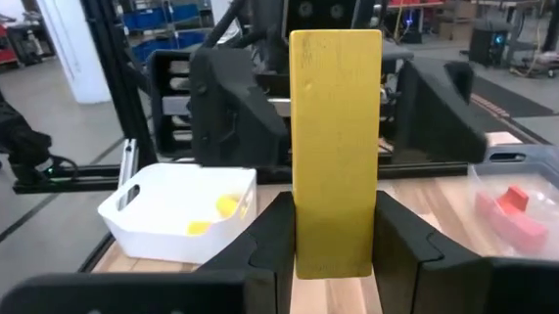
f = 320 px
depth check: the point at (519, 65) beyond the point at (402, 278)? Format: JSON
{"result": true}
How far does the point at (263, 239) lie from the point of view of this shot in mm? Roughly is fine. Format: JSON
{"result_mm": 71}
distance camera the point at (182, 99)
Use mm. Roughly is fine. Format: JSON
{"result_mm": 163}
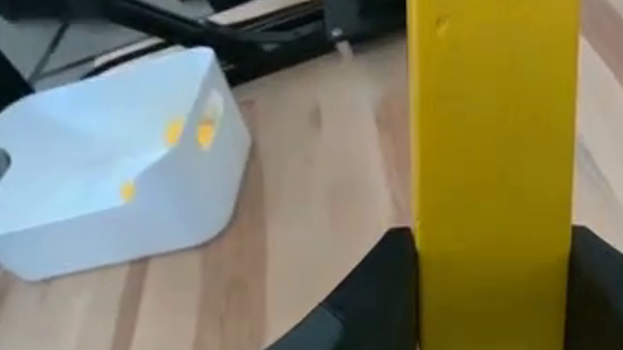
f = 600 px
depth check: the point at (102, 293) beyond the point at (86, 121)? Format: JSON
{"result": false}
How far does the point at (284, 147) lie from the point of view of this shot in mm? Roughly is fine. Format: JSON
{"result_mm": 488}
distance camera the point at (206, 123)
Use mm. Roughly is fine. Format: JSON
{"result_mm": 432}
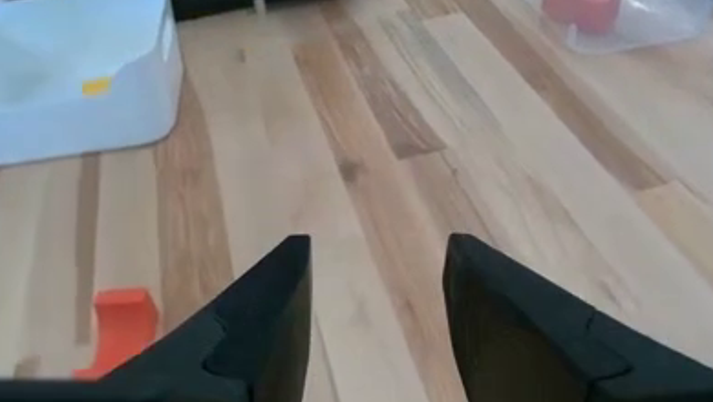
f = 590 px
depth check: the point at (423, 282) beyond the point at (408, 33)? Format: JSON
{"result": false}
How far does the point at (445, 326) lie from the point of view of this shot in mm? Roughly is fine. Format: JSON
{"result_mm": 339}
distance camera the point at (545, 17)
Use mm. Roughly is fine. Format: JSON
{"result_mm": 550}
